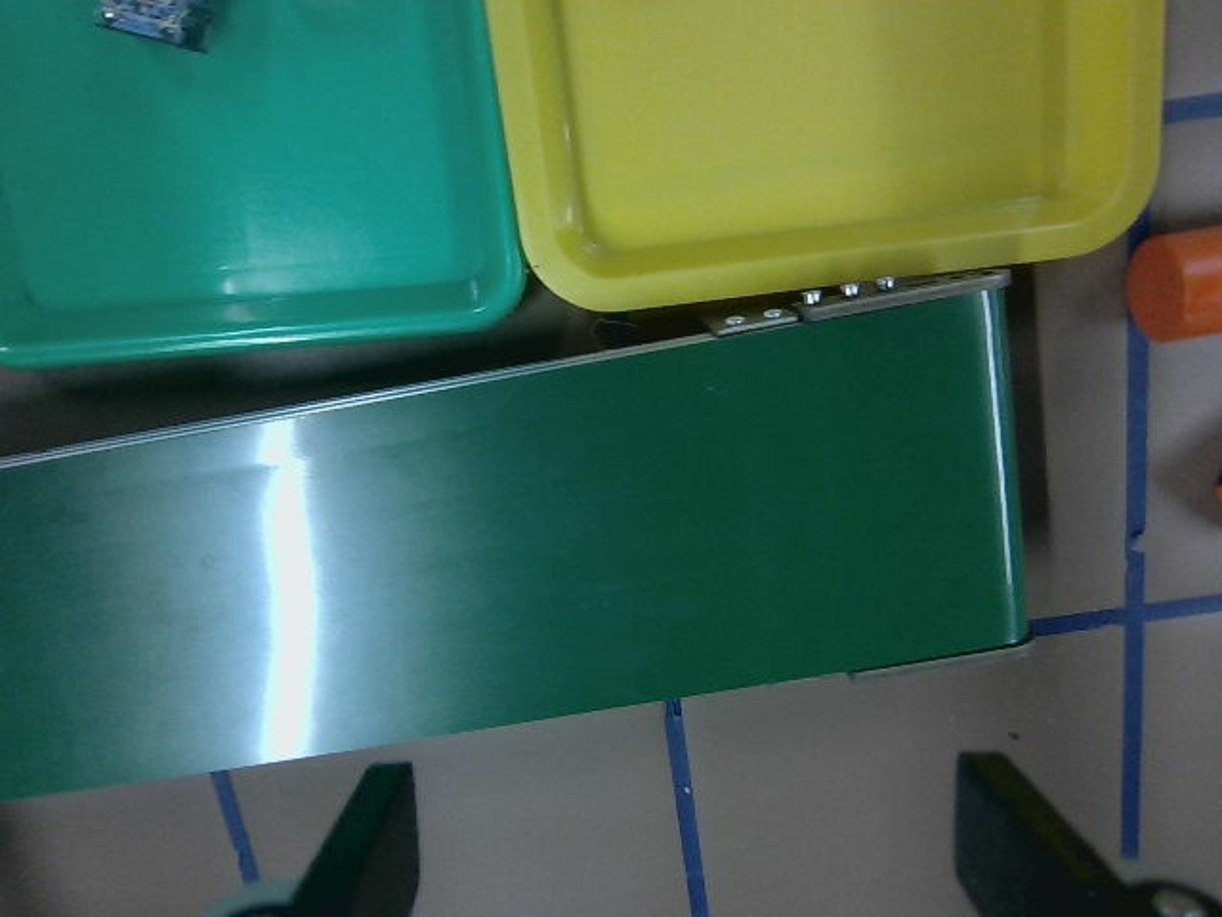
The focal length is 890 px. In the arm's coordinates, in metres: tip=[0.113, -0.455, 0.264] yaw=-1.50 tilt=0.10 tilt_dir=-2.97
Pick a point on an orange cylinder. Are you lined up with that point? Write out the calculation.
Orange cylinder: at (1177, 266)
Spot straight below the gripper: (640, 497)
Error right in the image ≈ 0.230 m
Error up in the image ≈ 0.087 m
Image right, in the arm's axes = (cos(yaw), sin(yaw)) = (cos(-1.50), sin(-1.50)) = (0.071, -0.997)
Image up, in the arm's axes = (-sin(yaw), cos(yaw)) = (0.997, 0.071)
Move = error right × image right + error up × image up = 0.230 × (0.071, -0.997) + 0.087 × (0.997, 0.071) = (0.103, -0.223) m
New position = tip + move = (0.113, -0.455) + (0.103, -0.223) = (0.216, -0.678) m
Distance to move = √(0.103² + (-0.223)²) = 0.246 m
Lined up (within 0.02 m)? 0.246 ≥ 0.02, so no
